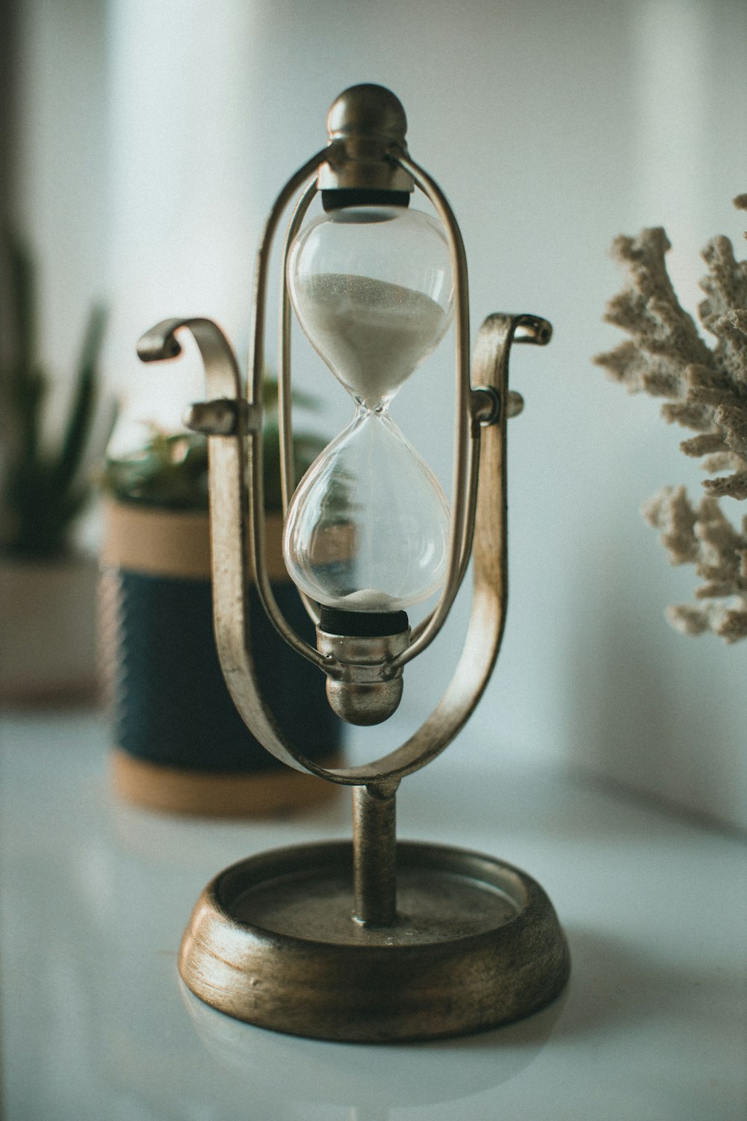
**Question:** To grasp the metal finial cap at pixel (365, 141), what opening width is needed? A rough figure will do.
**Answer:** 2 cm

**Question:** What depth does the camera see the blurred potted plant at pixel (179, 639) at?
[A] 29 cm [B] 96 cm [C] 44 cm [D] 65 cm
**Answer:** D

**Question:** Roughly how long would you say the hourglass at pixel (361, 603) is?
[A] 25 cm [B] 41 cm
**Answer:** A

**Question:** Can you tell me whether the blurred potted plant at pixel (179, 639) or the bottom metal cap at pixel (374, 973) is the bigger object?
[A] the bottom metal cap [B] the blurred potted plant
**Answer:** B

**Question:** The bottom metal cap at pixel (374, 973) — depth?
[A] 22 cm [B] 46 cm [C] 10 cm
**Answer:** B

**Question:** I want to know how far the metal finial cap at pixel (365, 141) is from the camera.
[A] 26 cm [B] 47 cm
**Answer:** B

